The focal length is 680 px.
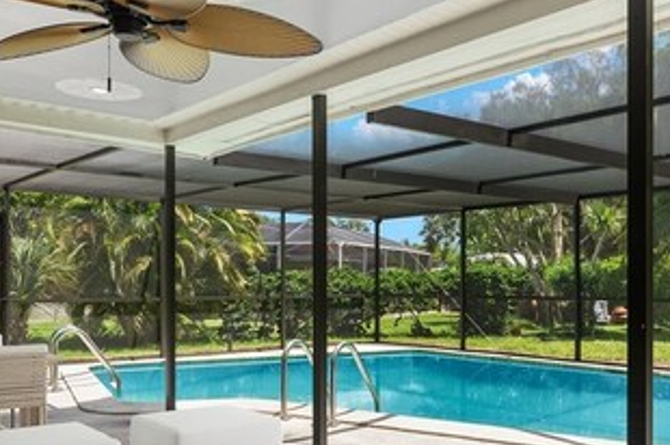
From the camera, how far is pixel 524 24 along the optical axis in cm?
345

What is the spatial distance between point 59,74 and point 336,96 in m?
1.98

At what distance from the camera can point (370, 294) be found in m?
14.7

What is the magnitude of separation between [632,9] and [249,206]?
10.1m

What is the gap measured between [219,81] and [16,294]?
7.52 m

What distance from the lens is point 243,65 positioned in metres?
4.82

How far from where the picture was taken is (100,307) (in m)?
11.6

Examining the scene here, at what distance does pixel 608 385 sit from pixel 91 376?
23.9 feet

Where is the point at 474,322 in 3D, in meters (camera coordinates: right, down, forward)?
(2.90, 2.10, 13.75)

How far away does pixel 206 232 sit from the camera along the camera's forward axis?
46.7 feet

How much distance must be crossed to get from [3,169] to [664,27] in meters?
7.88

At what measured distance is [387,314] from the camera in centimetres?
1476

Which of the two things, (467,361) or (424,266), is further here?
(424,266)

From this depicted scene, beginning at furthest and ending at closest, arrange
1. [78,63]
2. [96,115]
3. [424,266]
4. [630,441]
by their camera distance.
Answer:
[424,266], [96,115], [78,63], [630,441]

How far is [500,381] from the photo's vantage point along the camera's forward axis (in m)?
10.2

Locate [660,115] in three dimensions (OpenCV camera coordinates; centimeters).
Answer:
(285, -92, 587)

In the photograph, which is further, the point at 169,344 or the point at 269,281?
the point at 269,281

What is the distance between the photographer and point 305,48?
2821 millimetres

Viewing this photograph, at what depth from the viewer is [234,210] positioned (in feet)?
47.2

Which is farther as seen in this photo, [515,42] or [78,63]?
[78,63]

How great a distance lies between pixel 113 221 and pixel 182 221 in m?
1.28

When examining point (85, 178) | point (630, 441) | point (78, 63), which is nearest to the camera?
point (630, 441)

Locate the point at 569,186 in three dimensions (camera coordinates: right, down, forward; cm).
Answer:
(350, -51, 999)
